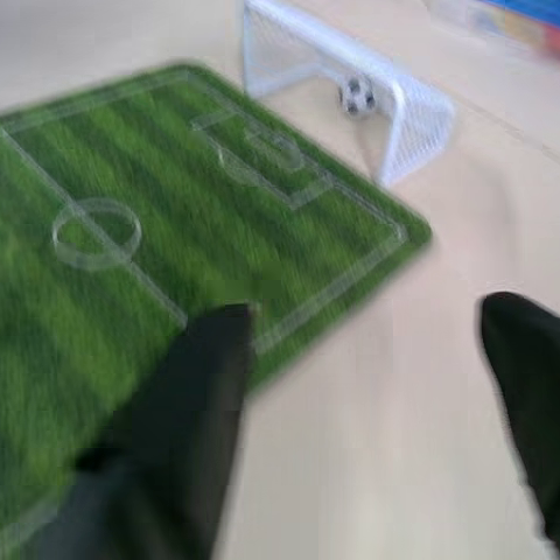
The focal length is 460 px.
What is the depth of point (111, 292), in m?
0.18
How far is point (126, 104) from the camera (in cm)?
25.9
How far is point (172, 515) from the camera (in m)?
0.06
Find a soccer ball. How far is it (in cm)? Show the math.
Location: (357, 93)
Endpoints: (351, 77), (362, 116)
Apparent span = √((362 - 351)² + (116 - 77)²) = 41 px
Real span ≈ 2.5 cm
Distance = focal length × real span / apparent span = 460 × 2.5 / 41 = 28.0 cm
